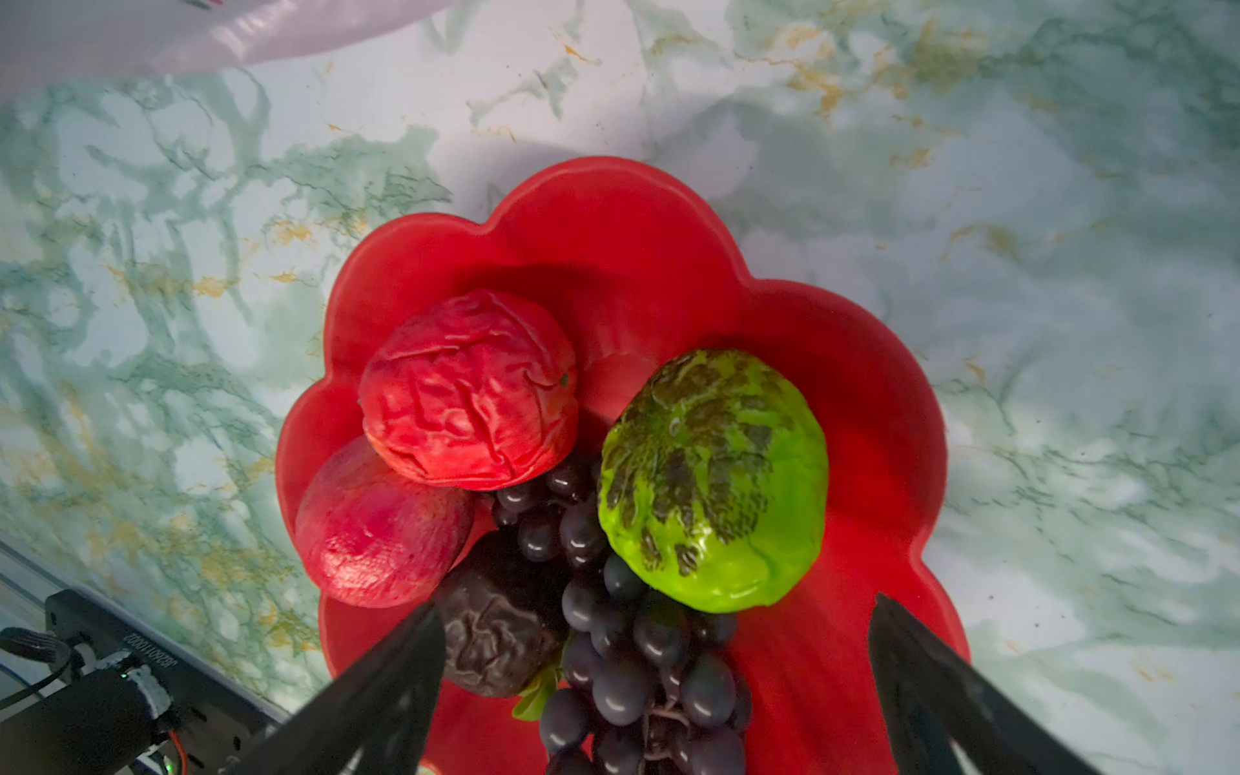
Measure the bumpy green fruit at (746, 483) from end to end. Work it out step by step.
Real size: about 6.3 cm
Edge pixels: (602, 472), (826, 489)
Apparent size = sqrt((826 - 602)^2 + (489 - 472)^2) = 225 px
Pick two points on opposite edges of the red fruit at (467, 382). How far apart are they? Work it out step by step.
Real size: about 6.0 cm
Edge pixels: (466, 295), (469, 489)
Apparent size = sqrt((469 - 466)^2 + (489 - 295)^2) = 194 px
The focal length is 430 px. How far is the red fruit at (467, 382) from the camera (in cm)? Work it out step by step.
Distance = focal length * real size / apparent size = 430 * 6.0 / 194 = 13.3 cm
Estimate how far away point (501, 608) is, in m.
0.163
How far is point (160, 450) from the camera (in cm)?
27.3
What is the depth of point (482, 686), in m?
0.162
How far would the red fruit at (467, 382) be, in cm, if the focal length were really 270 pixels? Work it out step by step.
Distance = focal length * real size / apparent size = 270 * 6.0 / 194 = 8.4 cm
